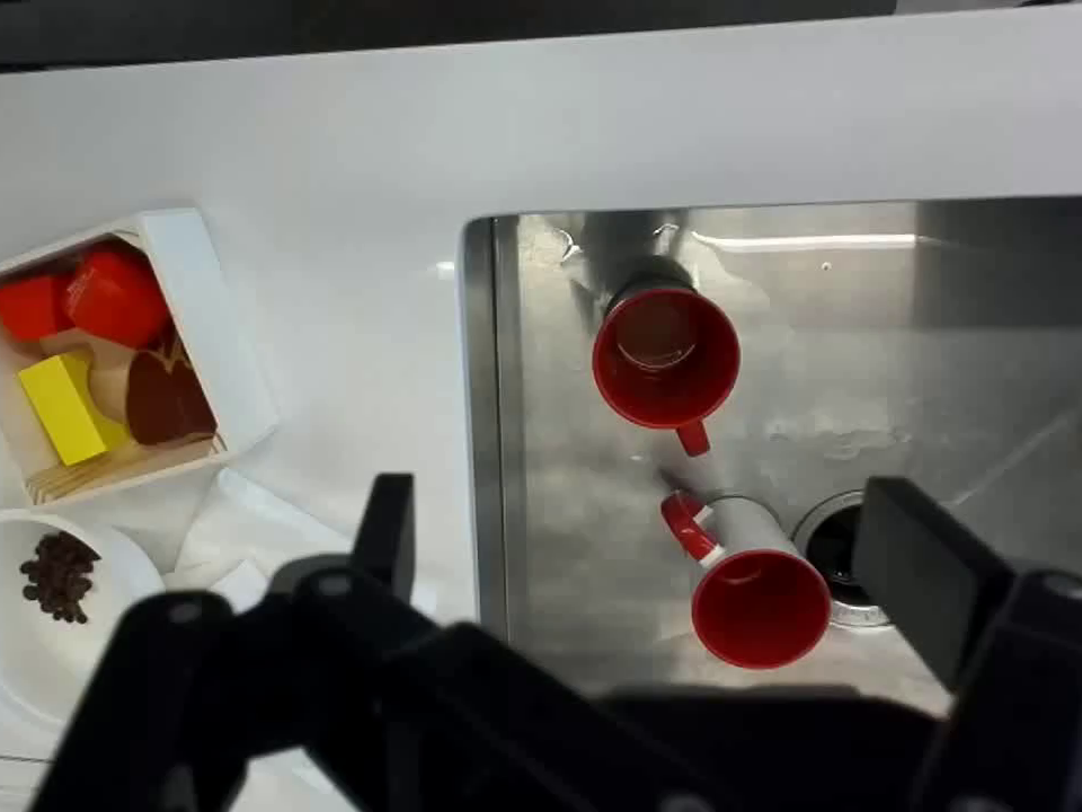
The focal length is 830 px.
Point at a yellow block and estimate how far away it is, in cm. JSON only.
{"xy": [83, 432], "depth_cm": 46.8}
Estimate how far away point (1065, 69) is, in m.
0.384
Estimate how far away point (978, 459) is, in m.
0.586
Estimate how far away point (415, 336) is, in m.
0.465
